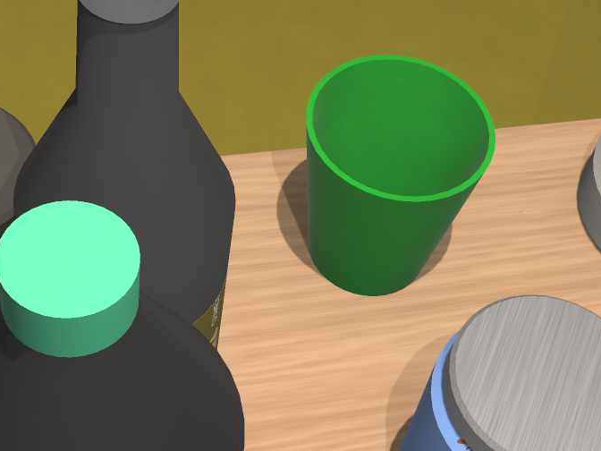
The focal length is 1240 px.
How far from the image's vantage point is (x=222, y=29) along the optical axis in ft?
6.713

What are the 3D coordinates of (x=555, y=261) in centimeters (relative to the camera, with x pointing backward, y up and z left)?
(-66.8, -2.0, -13.8)

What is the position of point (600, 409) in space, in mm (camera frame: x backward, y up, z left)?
(-476, -71, -116)

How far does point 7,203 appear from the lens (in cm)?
47.9

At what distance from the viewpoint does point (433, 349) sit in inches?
24.64

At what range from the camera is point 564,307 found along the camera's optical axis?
50.3 cm

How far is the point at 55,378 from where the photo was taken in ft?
0.888

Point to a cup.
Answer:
(392, 151)

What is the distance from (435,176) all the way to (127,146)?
287 millimetres

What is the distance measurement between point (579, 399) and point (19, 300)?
28.4 cm

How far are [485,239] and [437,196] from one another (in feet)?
0.402

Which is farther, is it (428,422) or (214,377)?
(428,422)

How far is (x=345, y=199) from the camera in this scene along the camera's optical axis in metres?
0.568

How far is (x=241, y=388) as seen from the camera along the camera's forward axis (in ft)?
1.967

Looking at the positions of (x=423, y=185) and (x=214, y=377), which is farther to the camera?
(x=423, y=185)

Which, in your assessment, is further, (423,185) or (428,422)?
(423,185)

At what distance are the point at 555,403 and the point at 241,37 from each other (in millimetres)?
1623

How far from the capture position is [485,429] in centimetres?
46.5
